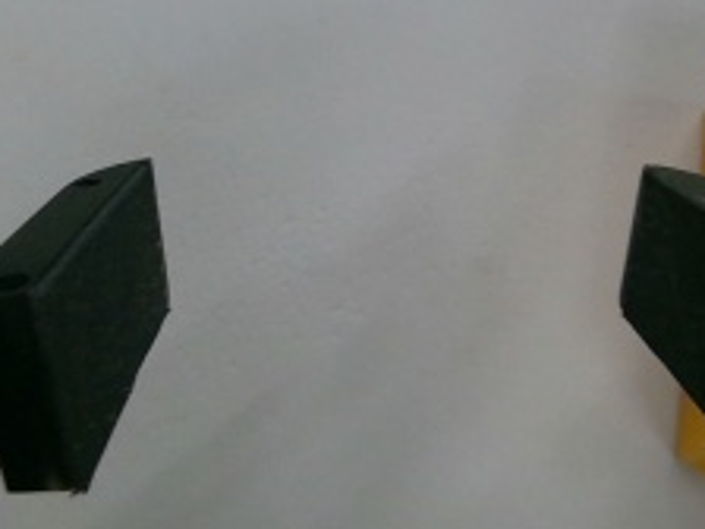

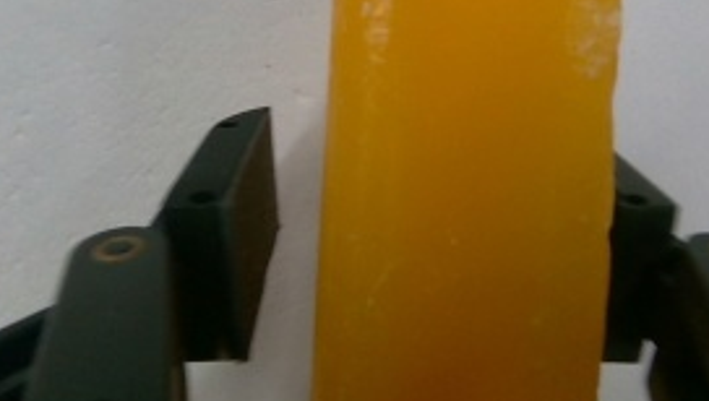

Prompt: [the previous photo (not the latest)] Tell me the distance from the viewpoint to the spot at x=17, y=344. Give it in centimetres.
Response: About 7.3 cm from the camera.

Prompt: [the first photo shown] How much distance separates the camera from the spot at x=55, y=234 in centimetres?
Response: Close to 8.3 cm.

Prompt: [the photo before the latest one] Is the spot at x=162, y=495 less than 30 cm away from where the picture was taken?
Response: yes

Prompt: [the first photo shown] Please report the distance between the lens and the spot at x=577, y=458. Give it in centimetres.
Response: Roughly 15.9 cm.

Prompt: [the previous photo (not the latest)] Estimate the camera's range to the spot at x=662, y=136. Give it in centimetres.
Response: I'd say 19.6 cm.

